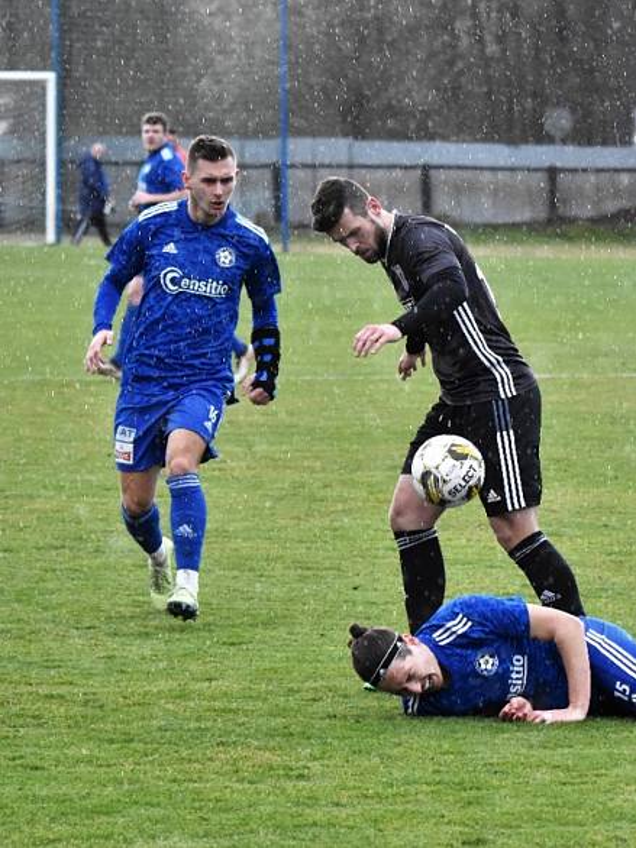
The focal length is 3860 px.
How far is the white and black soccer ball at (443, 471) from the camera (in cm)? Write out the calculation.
Endpoints: (410, 471), (485, 471)
Real size ~ 27.5 cm
Size in pixels = 485 - 410 = 75 px
Depth = focal length * real size / size in pixels = 3860 * 27.5 / 75 = 1415.3 cm
